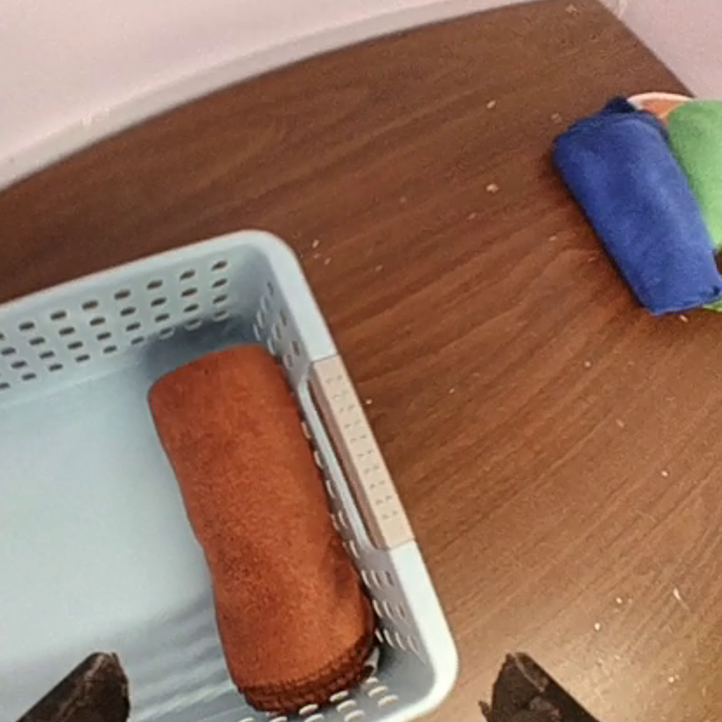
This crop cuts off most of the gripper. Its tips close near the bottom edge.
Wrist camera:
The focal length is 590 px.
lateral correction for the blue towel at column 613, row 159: 22 centimetres right.
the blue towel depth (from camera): 36 centimetres.
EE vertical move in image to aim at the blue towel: Up.
